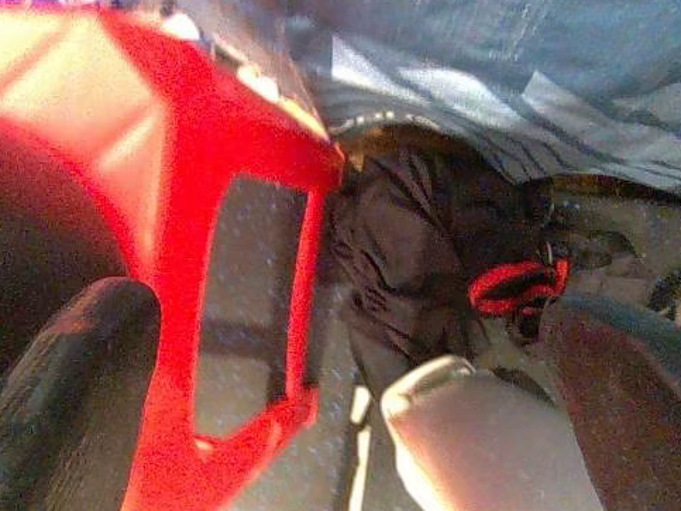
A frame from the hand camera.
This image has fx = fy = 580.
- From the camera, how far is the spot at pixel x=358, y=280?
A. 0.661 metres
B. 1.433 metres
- A
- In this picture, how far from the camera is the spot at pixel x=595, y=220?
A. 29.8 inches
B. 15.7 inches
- A
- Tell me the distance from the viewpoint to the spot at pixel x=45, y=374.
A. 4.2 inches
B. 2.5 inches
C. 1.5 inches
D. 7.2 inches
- B
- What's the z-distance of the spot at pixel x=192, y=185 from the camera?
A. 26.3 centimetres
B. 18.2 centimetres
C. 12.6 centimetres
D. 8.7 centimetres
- A
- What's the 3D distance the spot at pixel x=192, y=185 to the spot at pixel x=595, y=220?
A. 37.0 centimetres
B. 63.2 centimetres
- B
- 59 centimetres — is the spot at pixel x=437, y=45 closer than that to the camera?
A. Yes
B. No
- A
